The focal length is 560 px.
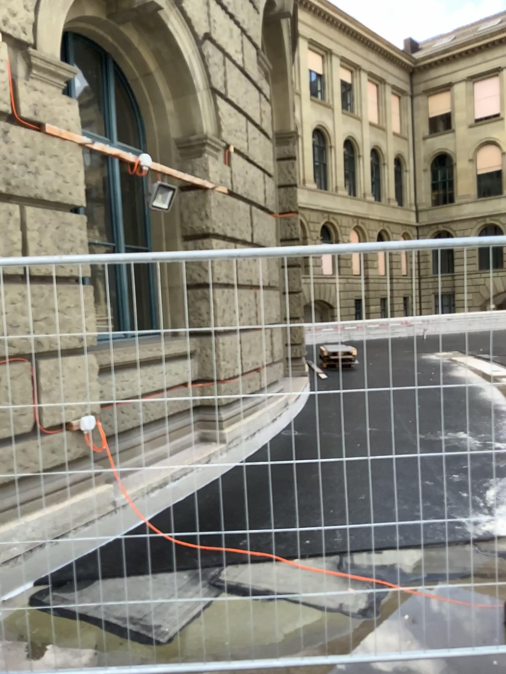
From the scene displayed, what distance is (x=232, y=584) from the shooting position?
11.1 ft

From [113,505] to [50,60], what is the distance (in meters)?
3.15

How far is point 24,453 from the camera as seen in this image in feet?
11.6

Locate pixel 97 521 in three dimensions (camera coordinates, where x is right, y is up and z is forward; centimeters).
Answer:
(-111, -132, 393)

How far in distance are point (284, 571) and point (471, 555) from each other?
1178mm

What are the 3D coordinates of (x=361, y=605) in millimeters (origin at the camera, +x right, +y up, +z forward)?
(596, -1508, 3092)

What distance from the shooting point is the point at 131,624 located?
9.88 feet

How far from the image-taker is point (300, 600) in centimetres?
318

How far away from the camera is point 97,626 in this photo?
9.90 ft

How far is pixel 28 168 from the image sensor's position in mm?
3613

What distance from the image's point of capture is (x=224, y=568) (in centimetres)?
361

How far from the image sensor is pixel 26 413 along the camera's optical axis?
11.5 ft

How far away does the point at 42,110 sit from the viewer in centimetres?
373

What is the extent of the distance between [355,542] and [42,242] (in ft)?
9.64

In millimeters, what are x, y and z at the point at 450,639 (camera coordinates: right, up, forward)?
(996, -1545, 2812)
